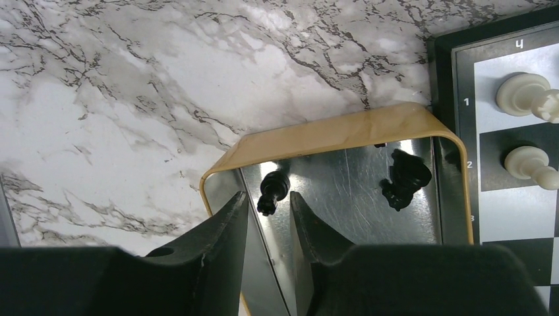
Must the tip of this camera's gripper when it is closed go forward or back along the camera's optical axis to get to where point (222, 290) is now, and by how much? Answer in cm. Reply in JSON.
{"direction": "back", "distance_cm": 6.9}

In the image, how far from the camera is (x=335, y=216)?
7.21 inches

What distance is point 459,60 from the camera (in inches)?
4.80

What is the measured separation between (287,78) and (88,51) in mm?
127

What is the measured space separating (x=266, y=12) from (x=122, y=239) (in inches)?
8.36

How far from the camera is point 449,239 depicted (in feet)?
0.536

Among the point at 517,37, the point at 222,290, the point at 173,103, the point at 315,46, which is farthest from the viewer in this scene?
the point at 173,103

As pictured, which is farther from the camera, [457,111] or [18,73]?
[18,73]

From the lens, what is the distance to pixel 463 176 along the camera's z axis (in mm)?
109

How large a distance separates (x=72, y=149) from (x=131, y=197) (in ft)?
0.183

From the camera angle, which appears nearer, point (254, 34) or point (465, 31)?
point (465, 31)

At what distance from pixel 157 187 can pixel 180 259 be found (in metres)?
0.161

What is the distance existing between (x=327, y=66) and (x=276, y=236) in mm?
116

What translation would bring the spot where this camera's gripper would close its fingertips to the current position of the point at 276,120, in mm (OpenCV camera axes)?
(4, -43, 20)

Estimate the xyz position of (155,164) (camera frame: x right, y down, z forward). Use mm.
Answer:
(-89, 2, 200)

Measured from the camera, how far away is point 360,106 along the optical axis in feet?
0.509

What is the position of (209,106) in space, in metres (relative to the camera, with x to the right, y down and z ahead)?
(-0.044, -0.033, 0.174)

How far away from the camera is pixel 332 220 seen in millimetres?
184

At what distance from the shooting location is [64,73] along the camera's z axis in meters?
0.186

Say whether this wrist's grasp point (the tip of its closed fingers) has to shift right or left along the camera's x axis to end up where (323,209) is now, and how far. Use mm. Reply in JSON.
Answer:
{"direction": "right", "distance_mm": 33}

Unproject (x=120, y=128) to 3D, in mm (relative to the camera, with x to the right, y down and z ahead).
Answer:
(-111, -23, 195)

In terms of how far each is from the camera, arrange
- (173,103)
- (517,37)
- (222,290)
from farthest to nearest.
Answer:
(173,103)
(517,37)
(222,290)

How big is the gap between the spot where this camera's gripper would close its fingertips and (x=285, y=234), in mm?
57

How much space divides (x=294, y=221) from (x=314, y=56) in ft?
0.299

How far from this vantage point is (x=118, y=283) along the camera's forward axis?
35 mm

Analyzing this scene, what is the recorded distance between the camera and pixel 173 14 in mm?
157
